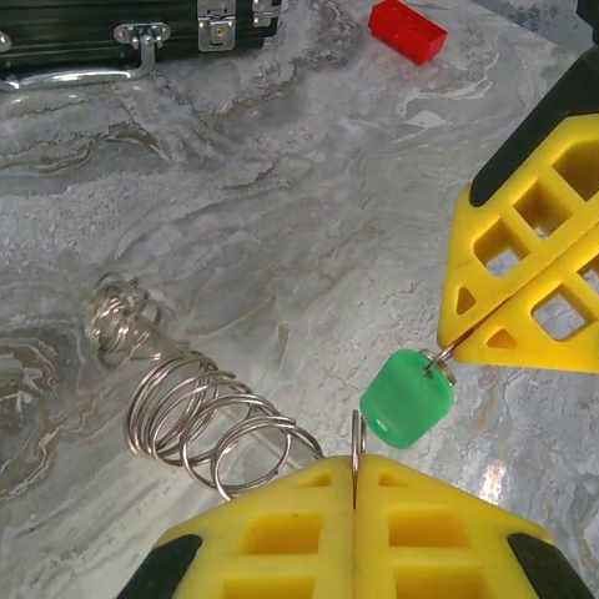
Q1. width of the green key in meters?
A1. 0.020 m

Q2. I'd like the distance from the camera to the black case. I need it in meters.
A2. 0.298 m

